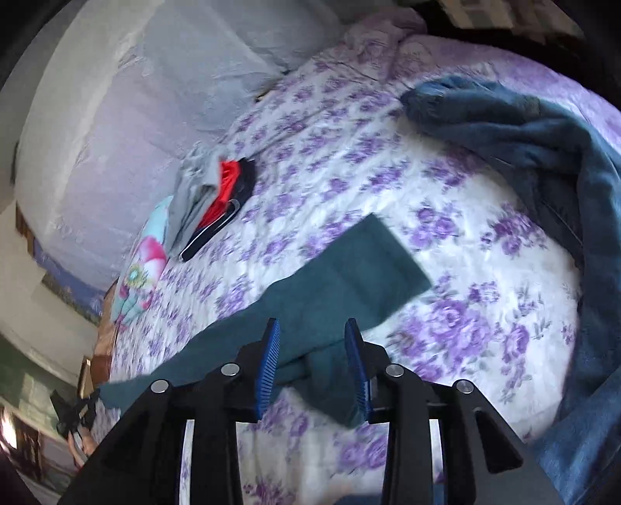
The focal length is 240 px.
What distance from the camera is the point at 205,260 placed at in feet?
1.526

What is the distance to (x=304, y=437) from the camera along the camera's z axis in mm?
149

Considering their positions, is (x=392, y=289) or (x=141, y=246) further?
(x=141, y=246)

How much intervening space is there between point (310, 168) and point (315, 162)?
0.016 m

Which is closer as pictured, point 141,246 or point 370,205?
point 370,205

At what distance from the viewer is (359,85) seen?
0.429 metres

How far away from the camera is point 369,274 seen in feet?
0.641

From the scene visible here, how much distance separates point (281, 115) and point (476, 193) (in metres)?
0.533

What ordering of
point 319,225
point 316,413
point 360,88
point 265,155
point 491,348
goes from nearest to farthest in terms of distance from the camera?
point 491,348 < point 316,413 < point 319,225 < point 360,88 < point 265,155

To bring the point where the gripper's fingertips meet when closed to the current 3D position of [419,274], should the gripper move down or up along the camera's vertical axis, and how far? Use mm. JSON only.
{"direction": "up", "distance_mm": 29}

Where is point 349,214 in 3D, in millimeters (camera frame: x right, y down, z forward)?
(42, -56, 258)

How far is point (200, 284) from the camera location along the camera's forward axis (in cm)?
42.2

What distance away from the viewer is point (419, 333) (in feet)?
0.467

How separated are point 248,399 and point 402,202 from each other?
0.696ft

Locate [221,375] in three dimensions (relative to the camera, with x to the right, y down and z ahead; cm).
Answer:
(-3.1, 3.8, 7.2)

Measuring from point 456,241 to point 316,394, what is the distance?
0.160 meters

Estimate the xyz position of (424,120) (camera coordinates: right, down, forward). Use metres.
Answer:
(0.136, -0.174, 0.226)

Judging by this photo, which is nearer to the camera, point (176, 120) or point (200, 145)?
point (200, 145)

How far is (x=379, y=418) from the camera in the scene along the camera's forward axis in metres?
0.062

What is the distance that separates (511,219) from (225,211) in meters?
0.497

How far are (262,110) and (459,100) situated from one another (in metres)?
0.544

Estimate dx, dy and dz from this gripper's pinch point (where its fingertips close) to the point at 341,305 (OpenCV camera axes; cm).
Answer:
(2.4, -0.3, 6.7)

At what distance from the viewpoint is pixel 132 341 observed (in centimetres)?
57.5

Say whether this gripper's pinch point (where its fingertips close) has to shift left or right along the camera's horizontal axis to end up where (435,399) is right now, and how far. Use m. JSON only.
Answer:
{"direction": "right", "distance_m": 0.041}

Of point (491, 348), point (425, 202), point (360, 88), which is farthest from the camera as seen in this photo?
point (360, 88)

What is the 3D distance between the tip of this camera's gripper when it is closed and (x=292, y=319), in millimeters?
90

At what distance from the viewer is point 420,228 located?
187mm
